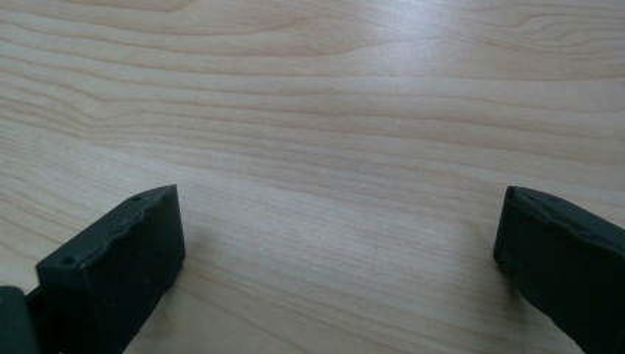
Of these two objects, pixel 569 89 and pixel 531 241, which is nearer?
pixel 531 241

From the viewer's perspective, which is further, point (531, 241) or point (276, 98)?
point (276, 98)

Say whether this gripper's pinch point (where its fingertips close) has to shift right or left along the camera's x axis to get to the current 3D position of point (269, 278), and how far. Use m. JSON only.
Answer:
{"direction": "left", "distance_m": 0.021}

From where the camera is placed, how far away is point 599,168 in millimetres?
109

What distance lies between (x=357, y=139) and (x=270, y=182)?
0.113 ft

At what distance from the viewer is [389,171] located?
0.358 ft

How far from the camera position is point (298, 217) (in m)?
0.102

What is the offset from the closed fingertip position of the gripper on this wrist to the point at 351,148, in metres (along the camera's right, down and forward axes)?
(0.005, -0.017, 0.001)

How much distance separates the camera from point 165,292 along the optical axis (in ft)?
0.301

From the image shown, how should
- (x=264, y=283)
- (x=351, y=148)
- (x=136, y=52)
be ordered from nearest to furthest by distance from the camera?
(x=264, y=283) → (x=351, y=148) → (x=136, y=52)

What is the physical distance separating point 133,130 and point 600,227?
0.446 ft

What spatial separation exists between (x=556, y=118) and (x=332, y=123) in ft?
0.275

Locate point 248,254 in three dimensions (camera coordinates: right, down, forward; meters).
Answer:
(-0.019, 0.023, 0.097)

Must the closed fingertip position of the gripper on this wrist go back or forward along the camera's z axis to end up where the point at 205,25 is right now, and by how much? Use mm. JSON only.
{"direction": "forward", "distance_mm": 29}

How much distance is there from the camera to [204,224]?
10.1cm

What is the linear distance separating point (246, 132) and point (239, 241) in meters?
0.040

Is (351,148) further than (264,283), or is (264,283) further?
(351,148)

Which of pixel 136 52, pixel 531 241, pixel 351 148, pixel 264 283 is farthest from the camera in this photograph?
pixel 136 52

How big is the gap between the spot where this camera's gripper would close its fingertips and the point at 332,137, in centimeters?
2.1

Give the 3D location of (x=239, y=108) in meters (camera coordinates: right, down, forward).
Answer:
(-0.027, -0.026, 0.121)

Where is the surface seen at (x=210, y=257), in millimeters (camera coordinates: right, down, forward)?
(-31, 24, 96)

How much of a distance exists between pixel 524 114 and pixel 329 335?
0.106m

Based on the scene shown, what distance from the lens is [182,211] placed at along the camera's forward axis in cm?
10.3

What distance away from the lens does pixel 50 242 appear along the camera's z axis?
0.098 meters

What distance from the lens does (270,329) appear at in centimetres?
8.8

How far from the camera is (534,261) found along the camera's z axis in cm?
7.2

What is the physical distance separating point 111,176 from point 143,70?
48 mm
